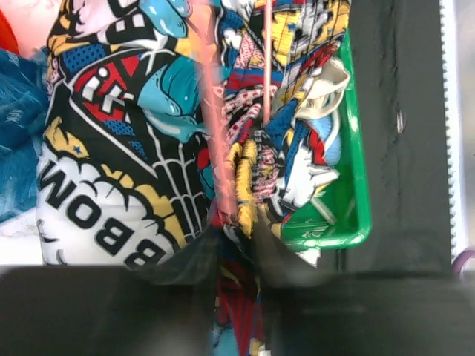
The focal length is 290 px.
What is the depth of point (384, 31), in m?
0.332
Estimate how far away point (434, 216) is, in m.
0.316
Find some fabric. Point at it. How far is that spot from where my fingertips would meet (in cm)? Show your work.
Where the fingertips would meet: at (238, 215), depth: about 14.9 cm
Fabric: at (126, 183), depth: about 20.7 cm
Forward = object depth - fingertip depth = 20.7 - 14.9 = 5.8 cm
Right of the fingertips: about -8.0 cm
Down from the fingertips: about -1.6 cm
Straight-line distance = sqrt(forward^2 + right^2 + down^2) = sqrt(5.8^2 + (-8.0)^2 + (-1.6)^2) = 10.0 cm
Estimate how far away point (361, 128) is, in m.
0.325
